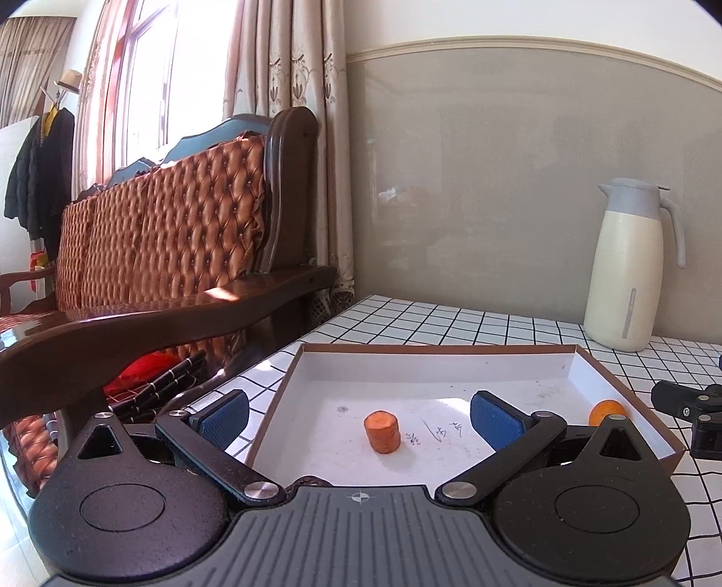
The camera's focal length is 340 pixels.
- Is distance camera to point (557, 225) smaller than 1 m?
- yes
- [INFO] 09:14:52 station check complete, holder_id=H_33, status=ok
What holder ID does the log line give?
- H_33
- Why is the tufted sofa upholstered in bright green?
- The tufted sofa isn't green; its upholstery is reddish brown.
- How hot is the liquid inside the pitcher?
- The photo can't show the temperature of anything inside the pitcher.
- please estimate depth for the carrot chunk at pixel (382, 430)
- 0.257 m
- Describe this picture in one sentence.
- A black gripper with blue pads faces a shallow open box holding orange items on a tiled surface, with a tufted sofa, curtains and a pitcher around it.
